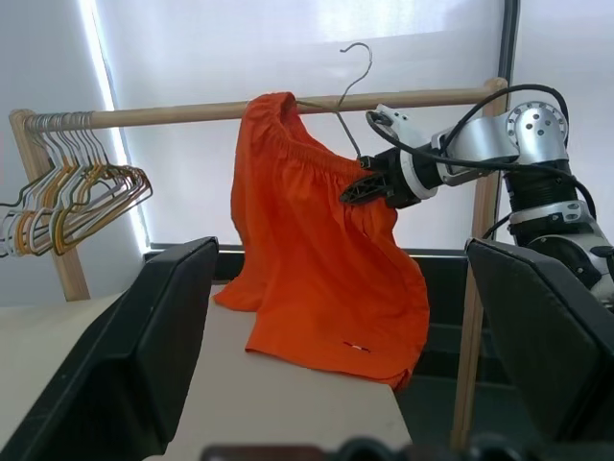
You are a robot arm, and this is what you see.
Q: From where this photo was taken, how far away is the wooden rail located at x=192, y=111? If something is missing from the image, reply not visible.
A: 68.7 centimeters
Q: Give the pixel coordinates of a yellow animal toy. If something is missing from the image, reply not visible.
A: not visible
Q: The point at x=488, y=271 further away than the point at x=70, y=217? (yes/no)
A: no
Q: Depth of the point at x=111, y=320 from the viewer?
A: 6.5 centimeters
